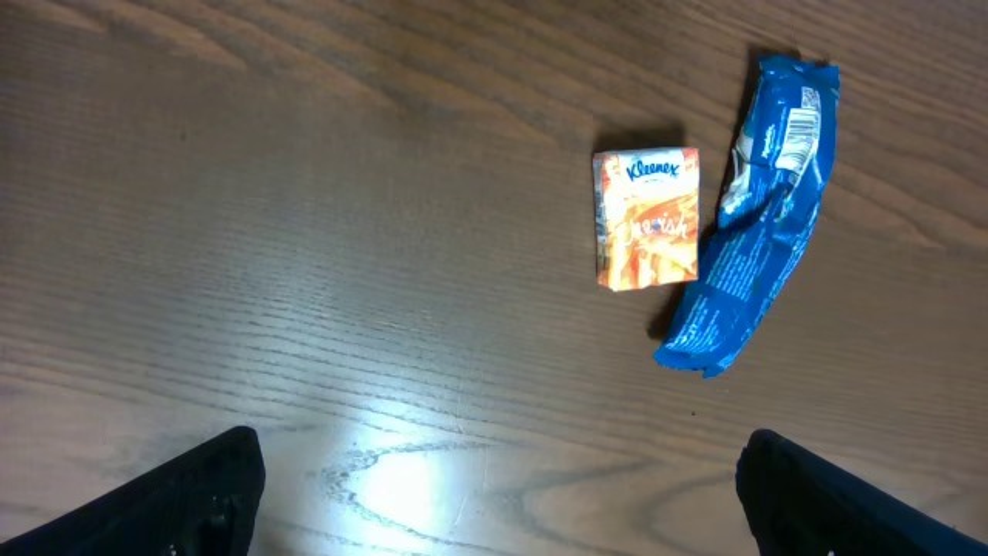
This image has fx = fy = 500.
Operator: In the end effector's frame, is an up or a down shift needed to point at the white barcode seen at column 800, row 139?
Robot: up
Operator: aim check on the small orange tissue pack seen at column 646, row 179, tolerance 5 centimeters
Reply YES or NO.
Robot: NO
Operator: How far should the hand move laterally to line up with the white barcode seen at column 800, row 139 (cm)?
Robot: right by 17 centimeters
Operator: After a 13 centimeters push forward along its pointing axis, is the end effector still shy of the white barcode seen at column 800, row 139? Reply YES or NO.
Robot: YES
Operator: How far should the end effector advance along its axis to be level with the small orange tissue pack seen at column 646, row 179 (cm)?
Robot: 19 centimeters
